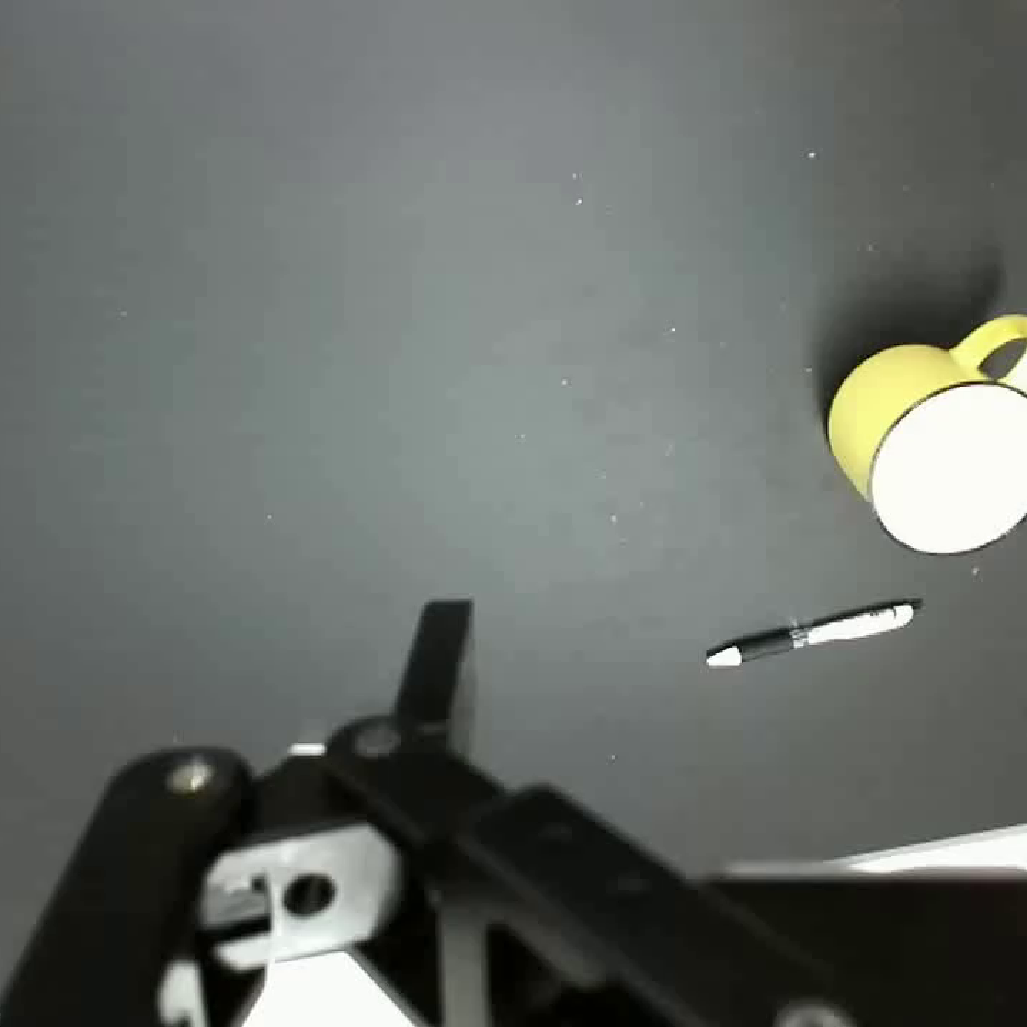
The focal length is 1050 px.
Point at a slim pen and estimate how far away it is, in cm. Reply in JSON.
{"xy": [818, 631], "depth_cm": 66.3}
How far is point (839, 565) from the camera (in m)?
0.647
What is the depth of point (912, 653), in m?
0.682
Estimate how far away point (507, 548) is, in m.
0.620
